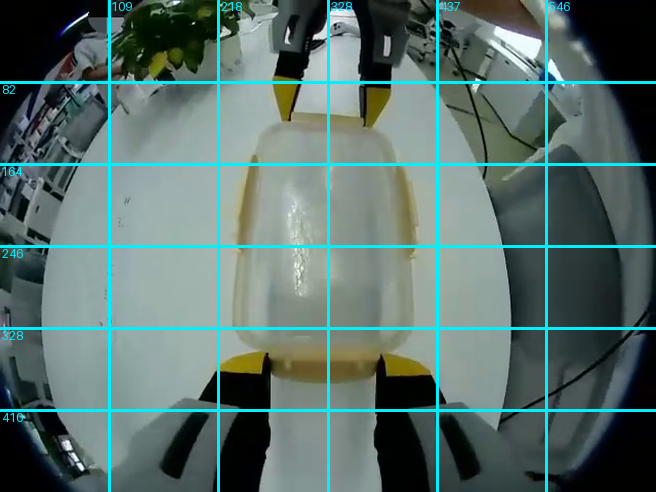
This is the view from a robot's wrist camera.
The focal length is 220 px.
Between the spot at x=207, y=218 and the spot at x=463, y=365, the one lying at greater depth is the spot at x=207, y=218.
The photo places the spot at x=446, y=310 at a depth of 20.8 centimetres.
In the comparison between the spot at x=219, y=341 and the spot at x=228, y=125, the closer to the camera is the spot at x=219, y=341.
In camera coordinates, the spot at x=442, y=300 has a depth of 21.1 centimetres.
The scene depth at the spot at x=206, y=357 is 19.6 centimetres.
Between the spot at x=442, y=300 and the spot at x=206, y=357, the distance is 27.0 centimetres.
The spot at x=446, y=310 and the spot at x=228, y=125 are 42.1 centimetres apart.
